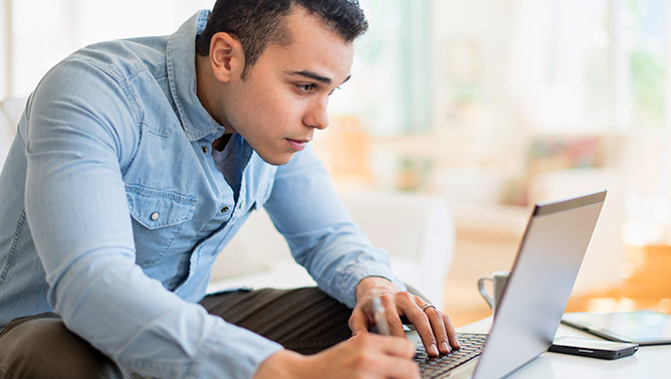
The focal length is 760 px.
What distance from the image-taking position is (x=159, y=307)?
0.77 metres

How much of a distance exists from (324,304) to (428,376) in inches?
17.6

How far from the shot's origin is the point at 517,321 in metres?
0.81

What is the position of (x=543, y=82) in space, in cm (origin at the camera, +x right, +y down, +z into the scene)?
(152, -78, 553)

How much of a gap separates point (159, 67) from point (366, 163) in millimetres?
5434

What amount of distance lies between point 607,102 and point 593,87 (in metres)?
0.15

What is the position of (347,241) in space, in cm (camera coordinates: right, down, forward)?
(2, 9, 134)

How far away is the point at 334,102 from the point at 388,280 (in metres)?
5.35

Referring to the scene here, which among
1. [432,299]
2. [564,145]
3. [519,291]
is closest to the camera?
[519,291]

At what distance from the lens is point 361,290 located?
46.3 inches

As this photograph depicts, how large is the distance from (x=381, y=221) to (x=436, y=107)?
394 centimetres

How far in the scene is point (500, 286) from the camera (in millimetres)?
1370

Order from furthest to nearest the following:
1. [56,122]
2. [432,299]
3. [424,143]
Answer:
[424,143]
[432,299]
[56,122]

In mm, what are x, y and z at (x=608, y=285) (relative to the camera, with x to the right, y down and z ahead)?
(1286, 450, 3552)

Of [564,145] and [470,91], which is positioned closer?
[564,145]

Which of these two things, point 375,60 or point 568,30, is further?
point 375,60

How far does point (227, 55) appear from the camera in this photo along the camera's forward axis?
113cm

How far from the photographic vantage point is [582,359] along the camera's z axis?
100 centimetres

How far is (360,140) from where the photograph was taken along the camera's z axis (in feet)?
21.4

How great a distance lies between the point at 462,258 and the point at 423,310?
104 inches

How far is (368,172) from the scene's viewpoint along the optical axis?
21.4 ft

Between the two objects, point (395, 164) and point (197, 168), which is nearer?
point (197, 168)

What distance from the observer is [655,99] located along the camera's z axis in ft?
16.0
